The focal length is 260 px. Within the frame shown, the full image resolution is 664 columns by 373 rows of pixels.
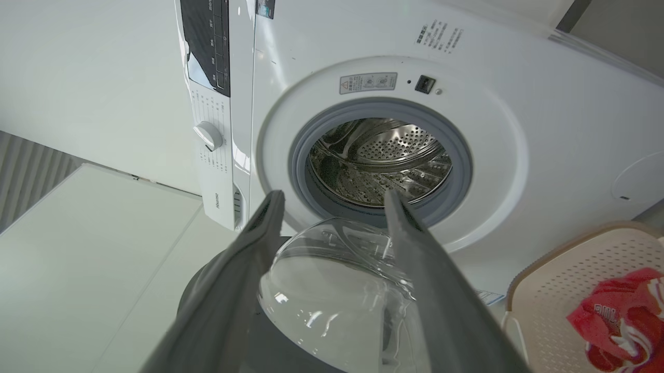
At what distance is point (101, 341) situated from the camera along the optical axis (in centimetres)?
97.8

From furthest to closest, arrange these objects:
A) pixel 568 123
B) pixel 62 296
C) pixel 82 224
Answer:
pixel 82 224
pixel 62 296
pixel 568 123

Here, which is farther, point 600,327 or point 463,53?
point 600,327

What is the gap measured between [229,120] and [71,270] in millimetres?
1332

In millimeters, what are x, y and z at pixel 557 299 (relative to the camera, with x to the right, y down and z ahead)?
(456, 227, 492)

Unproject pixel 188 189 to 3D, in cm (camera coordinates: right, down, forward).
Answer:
(-86.2, 2.6, 156.5)

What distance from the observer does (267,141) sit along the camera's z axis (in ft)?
1.536

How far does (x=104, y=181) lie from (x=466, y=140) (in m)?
1.955

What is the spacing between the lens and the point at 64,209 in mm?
1357

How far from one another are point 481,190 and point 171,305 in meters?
1.259

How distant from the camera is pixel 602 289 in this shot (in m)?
0.434

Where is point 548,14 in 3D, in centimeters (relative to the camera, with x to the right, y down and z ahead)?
(62.9, -49.2, 69.9)

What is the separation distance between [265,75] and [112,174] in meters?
1.756

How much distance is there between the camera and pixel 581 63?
28.8 centimetres

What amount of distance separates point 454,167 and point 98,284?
59.20 inches

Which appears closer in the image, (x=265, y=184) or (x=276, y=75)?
(x=276, y=75)

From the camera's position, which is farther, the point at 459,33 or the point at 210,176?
the point at 210,176

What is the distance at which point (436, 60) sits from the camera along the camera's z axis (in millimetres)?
314

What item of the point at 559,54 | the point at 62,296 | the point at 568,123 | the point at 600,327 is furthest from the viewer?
the point at 62,296

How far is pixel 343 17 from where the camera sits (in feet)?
0.987

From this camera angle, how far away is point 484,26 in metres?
0.281

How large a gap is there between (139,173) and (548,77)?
1903mm

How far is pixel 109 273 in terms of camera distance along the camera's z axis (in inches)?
45.77
